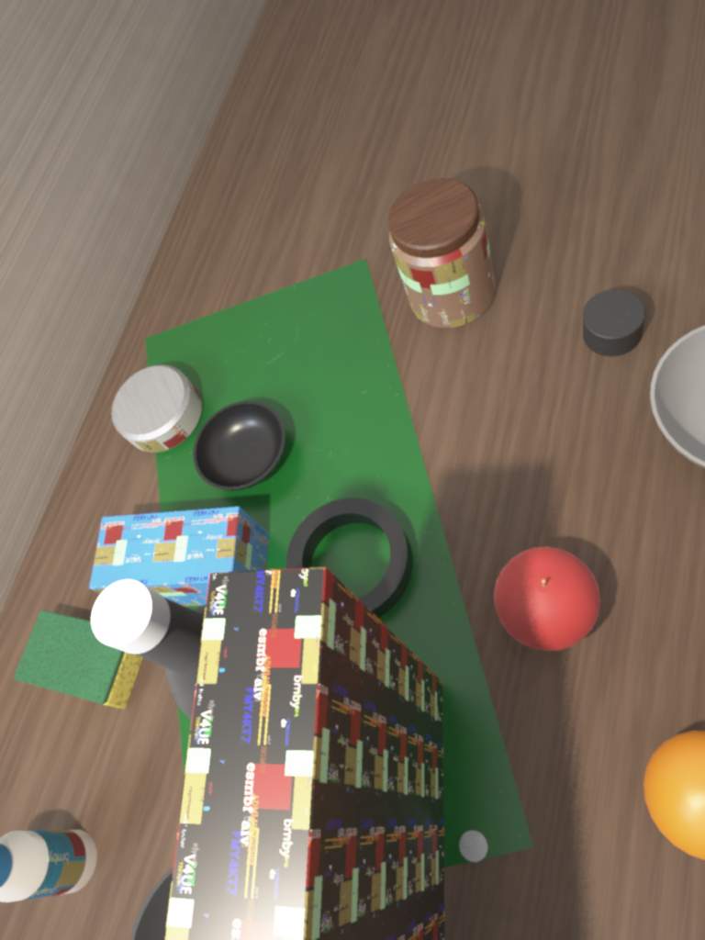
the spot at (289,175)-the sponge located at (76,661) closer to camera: sponge located at (76,661)
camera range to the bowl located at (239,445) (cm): 71.5
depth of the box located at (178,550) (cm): 60.9
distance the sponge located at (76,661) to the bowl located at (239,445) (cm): 23.9
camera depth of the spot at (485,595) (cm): 59.7
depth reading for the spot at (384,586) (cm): 59.6
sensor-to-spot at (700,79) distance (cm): 75.4
